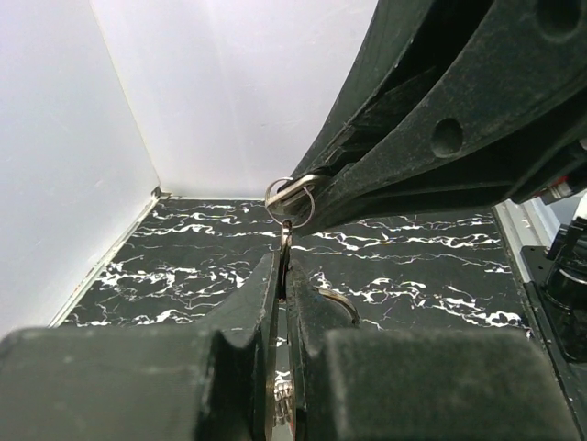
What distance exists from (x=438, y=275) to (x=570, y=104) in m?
0.53

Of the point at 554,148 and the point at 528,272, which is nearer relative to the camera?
the point at 554,148

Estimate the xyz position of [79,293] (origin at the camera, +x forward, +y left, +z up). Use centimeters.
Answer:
(63.4, 36.9, -12.6)

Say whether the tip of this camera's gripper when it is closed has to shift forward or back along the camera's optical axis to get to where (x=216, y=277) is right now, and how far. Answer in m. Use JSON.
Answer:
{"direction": "forward", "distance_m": 0.469}

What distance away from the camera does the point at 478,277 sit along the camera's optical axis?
541mm

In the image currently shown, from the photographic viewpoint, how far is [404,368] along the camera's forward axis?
31mm

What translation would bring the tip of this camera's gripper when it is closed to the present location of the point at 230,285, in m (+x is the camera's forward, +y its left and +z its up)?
(0.451, 0.092, -0.085)

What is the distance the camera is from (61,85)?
622mm

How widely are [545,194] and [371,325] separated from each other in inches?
16.41

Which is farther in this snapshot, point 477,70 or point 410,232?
point 410,232

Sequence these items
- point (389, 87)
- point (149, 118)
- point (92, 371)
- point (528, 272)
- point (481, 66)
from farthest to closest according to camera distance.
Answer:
point (149, 118), point (528, 272), point (389, 87), point (481, 66), point (92, 371)

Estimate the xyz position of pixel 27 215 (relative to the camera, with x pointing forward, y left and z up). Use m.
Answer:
(0.574, 0.418, 0.012)

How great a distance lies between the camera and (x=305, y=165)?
126 millimetres

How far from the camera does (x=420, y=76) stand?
0.308 feet

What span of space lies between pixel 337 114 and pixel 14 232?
62.4 centimetres

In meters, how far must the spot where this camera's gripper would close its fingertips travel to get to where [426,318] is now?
0.42

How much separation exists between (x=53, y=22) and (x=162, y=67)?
0.18 metres

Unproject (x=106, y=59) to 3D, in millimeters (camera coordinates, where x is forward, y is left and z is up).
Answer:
(708, 358, 325)

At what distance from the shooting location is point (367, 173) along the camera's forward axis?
10.6 cm

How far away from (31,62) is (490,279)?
31.18 inches

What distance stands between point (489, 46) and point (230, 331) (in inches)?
2.90

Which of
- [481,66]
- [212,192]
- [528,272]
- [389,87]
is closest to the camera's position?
[481,66]

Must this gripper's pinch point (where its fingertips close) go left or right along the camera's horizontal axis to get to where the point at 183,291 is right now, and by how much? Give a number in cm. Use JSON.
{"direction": "left", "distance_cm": 17.1}

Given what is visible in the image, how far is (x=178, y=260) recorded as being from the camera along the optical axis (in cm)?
66.8

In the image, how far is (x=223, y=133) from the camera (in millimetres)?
761

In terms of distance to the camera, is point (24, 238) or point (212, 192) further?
point (212, 192)

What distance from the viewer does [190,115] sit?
0.75 metres
